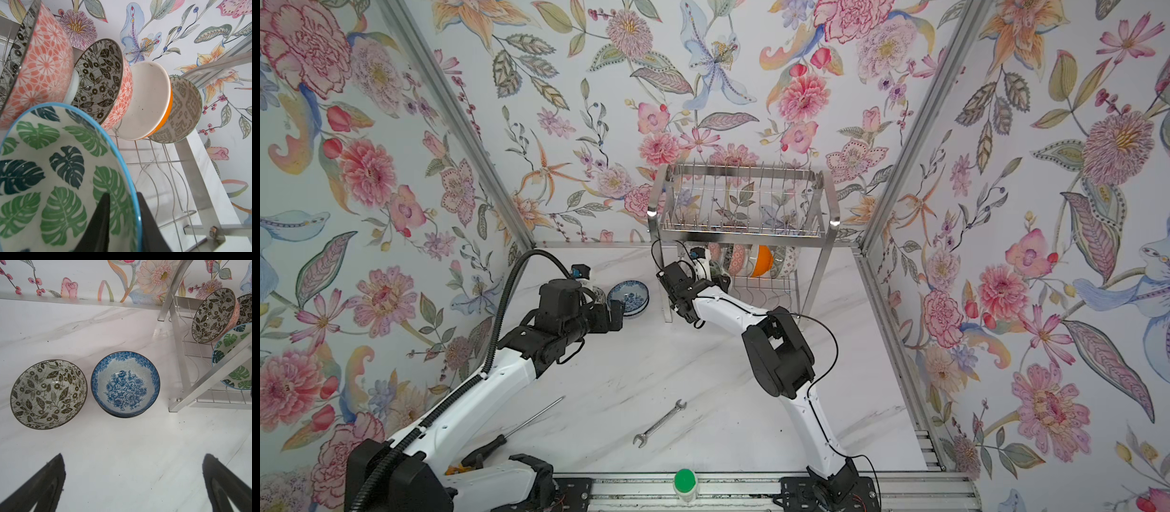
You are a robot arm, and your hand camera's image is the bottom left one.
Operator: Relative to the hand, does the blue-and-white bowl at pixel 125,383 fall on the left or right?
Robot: left
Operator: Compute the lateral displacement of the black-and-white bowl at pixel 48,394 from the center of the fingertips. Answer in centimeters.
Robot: 16.5 left
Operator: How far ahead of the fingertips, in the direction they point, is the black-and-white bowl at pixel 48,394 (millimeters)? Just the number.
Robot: 172
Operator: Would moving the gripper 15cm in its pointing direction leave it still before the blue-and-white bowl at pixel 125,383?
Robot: yes
